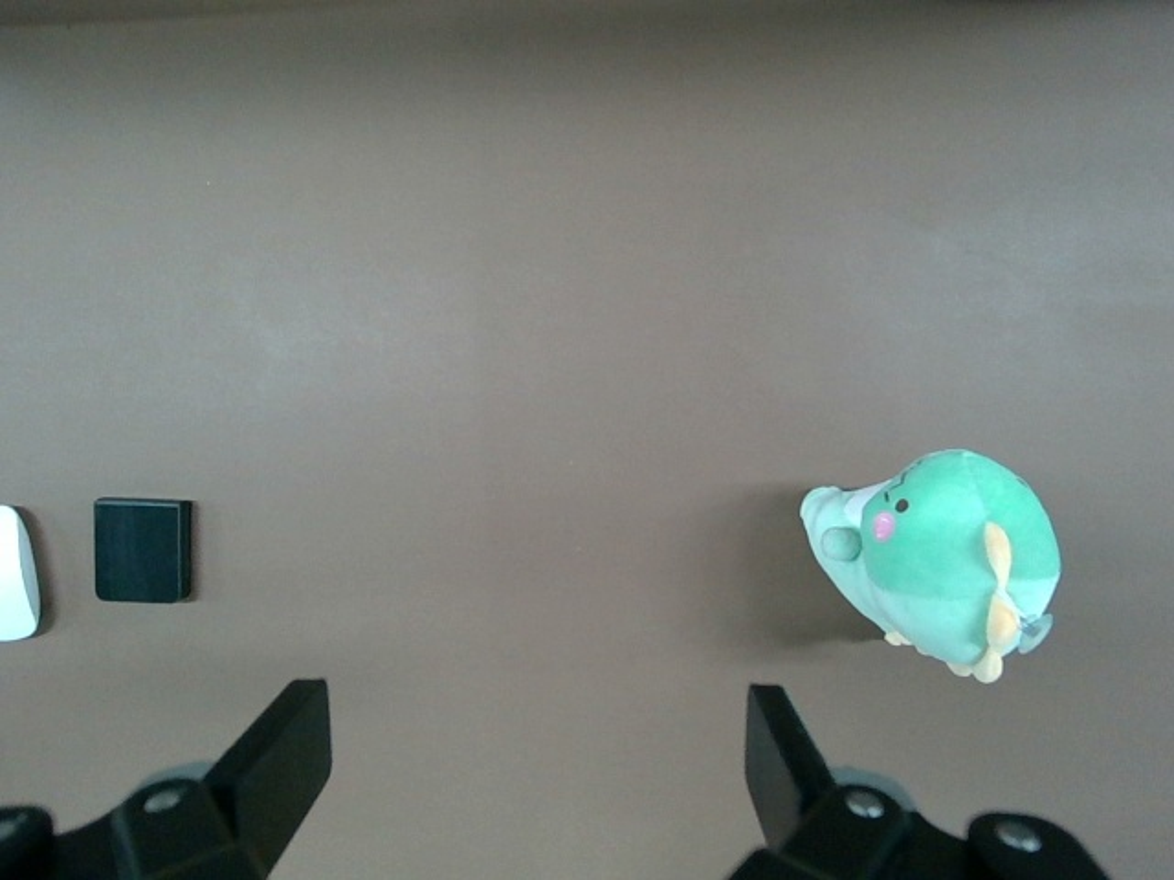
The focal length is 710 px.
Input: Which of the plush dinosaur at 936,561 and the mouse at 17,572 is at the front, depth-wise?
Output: It's the plush dinosaur.
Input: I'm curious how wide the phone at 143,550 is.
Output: Maybe 7.9 centimeters.
